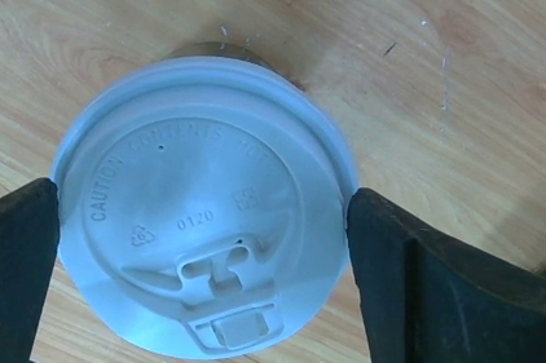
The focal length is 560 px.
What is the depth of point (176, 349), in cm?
15.8
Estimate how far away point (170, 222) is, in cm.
14.9
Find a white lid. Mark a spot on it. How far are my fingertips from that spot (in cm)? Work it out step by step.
Where the fingertips would meet: pixel (201, 193), depth ≈ 14.9 cm
White lid: pixel (207, 180), depth ≈ 14.4 cm
Forward = object depth − fingertip depth = 14.4 − 14.9 = -0.5 cm
Right of the fingertips ≈ 0.2 cm
Down from the fingertips ≈ -0.4 cm
Total distance = √(forward² + right² + down²) = √((-0.5)² + 0.2² + (-0.4)²) = 0.7 cm
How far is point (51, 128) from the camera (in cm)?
25.1
